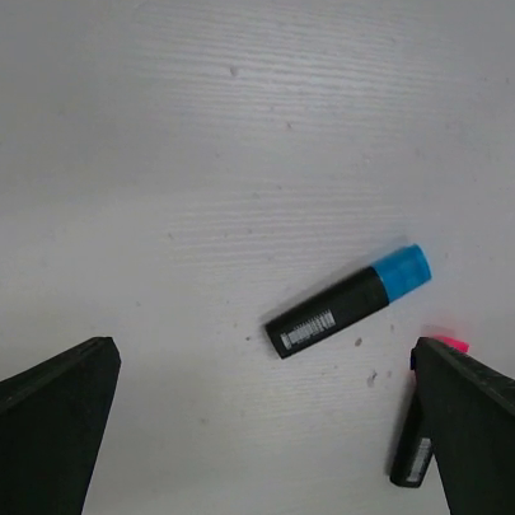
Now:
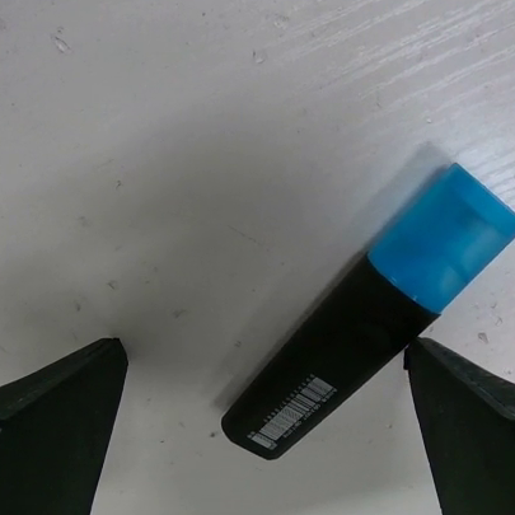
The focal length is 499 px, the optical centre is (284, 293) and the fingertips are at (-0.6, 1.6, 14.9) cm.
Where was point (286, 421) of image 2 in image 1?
[304, 333]
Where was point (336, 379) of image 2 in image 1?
[338, 317]
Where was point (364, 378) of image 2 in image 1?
[350, 322]
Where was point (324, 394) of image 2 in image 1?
[329, 323]
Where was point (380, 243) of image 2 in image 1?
[379, 264]
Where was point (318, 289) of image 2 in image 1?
[323, 275]
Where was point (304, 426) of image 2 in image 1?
[310, 340]
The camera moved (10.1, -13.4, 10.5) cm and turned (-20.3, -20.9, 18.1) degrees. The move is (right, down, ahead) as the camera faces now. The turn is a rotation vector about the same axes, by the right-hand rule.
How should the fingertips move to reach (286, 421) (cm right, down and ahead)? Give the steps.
In image 1: (304, 333)
Lens distortion: small
Without the rotation = (304, 333) rotated by (20.3, 20.9, -18.1) degrees = (484, 108)
Parallax in y = 108 - 421 = -313 px
Pixels from centre = 108 - 293 = -185 px
Depth = (focal length · move down - pixels from centre · move ahead) / parallax = (499 · (-13.4) - (-185) · 10.5) / (-313) = (-6686.6 - (-1942.5)) / (-313) = -4744.1 / (-313) = 15.2 cm
Right of the camera = (x - centre x) · depth / focal length = (286 - 284) · 15.2 / 499 = 0.1 cm
Down from the camera = (y - centre y) · depth / focal length = (421 - 293) · 15.2 / 499 = 3.9 cm
Offset = (right, down, depth) - fingertips = (0.1, 3.9, 15.2) - (-0.6, 1.6, 14.9) = (0.7, 2.3, 0.3) cm
Between the fingers? maybe
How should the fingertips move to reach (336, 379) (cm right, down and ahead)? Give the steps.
In image 1: (338, 317)
Lens distortion: small
Without the rotation = (338, 317) rotated by (20.3, 20.9, -18.1) degrees = (522, 73)
Parallax in y = 73 - 379 = -306 px
Pixels from centre = 73 - 293 = -220 px
Depth = (focal length · move down - pixels from centre · move ahead) / parallax = (499 · (-13.4) - (-220) · 10.5) / (-306) = (-6686.6 - (-2310)) / (-306) = -4376.6 / (-306) = 14.3 cm
Right of the camera = (x - centre x) · depth / focal length = (336 - 284) · 14.3 / 499 = 1.5 cm
Down from the camera = (y - centre y) · depth / focal length = (379 - 293) · 14.3 / 499 = 2.5 cm
Offset = (right, down, depth) - fingertips = (1.5, 2.5, 14.3) - (-0.6, 1.6, 14.9) = (2.1, 0.9, -0.6) cm
Between the fingers? maybe
